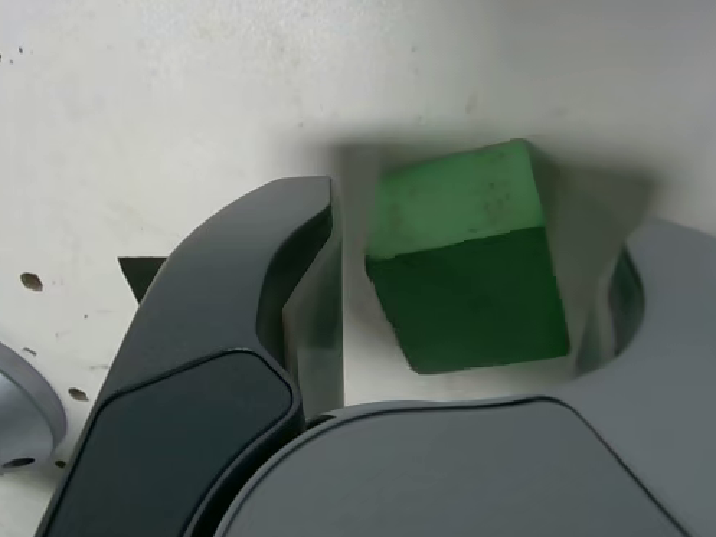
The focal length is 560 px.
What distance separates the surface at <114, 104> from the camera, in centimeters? 15.1
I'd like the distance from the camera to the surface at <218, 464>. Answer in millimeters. 63
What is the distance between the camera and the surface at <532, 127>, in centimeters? 14.3
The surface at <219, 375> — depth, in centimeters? 7.2
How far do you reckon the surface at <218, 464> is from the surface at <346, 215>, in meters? 0.110
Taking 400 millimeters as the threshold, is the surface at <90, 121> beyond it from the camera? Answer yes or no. No
